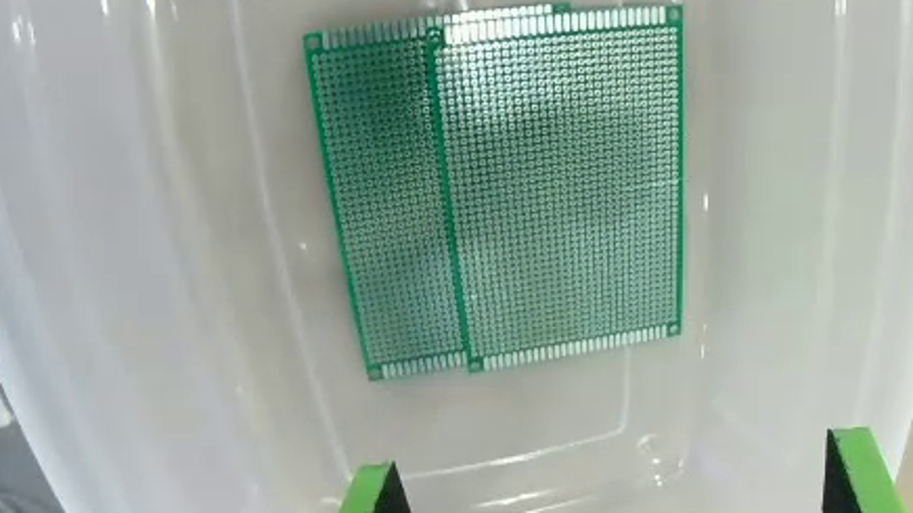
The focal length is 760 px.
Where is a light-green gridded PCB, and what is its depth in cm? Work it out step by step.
Position in the image: (555, 105)
Edges: (444, 198), (682, 175)
Size in the image = sqrt((682 - 444)^2 + (198 - 175)^2) = 239 px
True size: about 8.1 cm
Distance from the camera = focal length * true size / size in the image = 760 * 8.1 / 239 = 25.8 cm
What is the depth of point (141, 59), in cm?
20.2
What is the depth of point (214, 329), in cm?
24.2
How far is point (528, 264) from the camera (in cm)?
25.8
